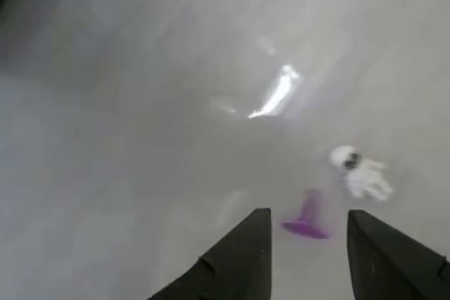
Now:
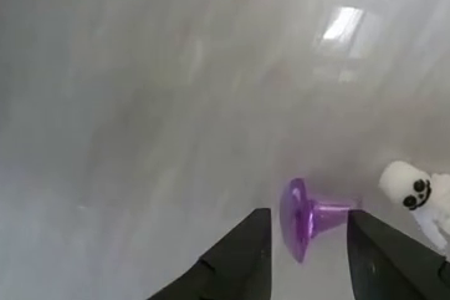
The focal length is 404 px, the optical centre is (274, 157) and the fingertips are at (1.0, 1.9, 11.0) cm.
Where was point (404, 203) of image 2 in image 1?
[344, 165]
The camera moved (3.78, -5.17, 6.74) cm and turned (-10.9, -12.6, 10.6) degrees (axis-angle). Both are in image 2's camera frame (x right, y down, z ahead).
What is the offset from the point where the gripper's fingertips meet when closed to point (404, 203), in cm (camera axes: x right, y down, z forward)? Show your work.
Match in image 1: (344, 165)
Lens distortion: small
Without the rotation = (344, 165) rotated by (10.9, 12.6, -10.6) degrees = (436, 63)
Disparity in y = 63 - 203 = -140 px
Pixels from centre = 63 - 157 = -94 px
Depth = (focal length * move down - pixels from centre * move ahead) / disparity = (404 * (-5.17) - (-94) * 6.74) / (-140) = (-2088.68 - (-633.56)) / (-140) = -1455.12 / (-140) = 10.4 cm
Right of the camera = (x - centre x) * depth / focal length = (404 - 274) * 10.4 / 404 = 3.3 cm
Down from the camera = (y - centre y) * depth / focal length = (203 - 157) * 10.4 / 404 = 1.2 cm
Offset = (right, down, depth) - fingertips = (3.3, 1.2, 10.4) - (1.0, 1.9, 11.0) = (2.3, -0.7, -0.6) cm
Would the fingertips close on that exact spot? maybe
